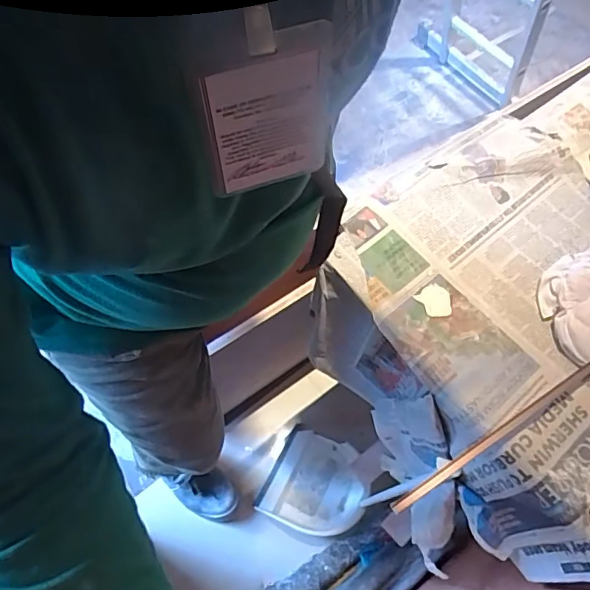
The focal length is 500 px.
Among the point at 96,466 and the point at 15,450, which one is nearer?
the point at 15,450

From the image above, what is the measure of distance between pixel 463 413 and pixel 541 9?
4.245 ft

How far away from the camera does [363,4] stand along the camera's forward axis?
0.841 ft

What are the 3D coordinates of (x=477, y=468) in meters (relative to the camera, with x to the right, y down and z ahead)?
(0.227, 0.217, 0.629)

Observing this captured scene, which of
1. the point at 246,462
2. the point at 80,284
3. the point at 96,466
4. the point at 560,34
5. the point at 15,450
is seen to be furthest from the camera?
the point at 560,34

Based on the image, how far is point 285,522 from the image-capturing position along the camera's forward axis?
3.941 feet

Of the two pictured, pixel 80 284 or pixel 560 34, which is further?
pixel 560 34

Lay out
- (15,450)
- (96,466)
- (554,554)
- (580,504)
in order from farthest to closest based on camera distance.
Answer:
(554,554) → (580,504) → (96,466) → (15,450)

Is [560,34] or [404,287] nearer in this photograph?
[404,287]

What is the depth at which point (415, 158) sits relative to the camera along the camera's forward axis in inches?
70.63

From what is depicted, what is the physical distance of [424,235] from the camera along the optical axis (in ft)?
2.280

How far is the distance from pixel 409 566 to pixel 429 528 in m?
0.380

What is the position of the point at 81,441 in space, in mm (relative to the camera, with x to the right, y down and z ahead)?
(-141, 96, 332)

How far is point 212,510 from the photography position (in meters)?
1.167

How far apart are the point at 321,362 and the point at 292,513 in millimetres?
588

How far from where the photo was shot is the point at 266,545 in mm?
1186

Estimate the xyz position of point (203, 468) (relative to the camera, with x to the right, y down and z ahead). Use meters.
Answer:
(-0.149, 0.284, 0.821)

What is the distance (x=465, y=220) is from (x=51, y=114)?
615 mm

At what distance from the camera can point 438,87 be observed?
6.109ft

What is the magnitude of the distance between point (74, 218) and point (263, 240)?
0.616ft

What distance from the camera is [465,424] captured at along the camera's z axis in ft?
1.965

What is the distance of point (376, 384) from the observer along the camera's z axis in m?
0.759

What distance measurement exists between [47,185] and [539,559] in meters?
0.705
